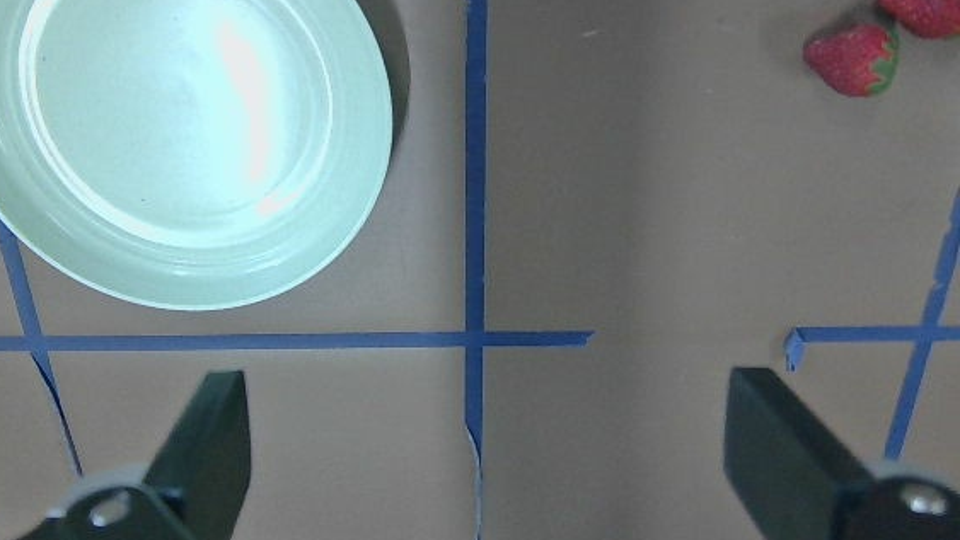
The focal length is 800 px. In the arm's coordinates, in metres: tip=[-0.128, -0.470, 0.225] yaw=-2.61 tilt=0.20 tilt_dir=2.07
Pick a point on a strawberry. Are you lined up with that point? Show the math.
Strawberry: at (855, 60)
Where the gripper would land: (465, 87)
Error right in the picture: about 0.162 m
Error up in the picture: about 0.016 m
Picture right, in the arm's axes = (cos(yaw), sin(yaw)) = (cos(-2.61), sin(-2.61)) = (-0.862, -0.507)
Picture up, in the arm's axes = (-sin(yaw), cos(yaw)) = (0.507, -0.862)
Move = error right * picture right + error up * picture up = 0.162 * (-0.862, -0.507) + 0.016 * (0.507, -0.862) = (-0.132, -0.096) m
Goal = tip + move = (-0.128, -0.470) + (-0.132, -0.096) = (-0.260, -0.566) m
Length of the move = sqrt((-0.132)^2 + (-0.096)^2) = 0.163 m
Lined up (within 0.02 m)? 0.163 >= 0.02, so no
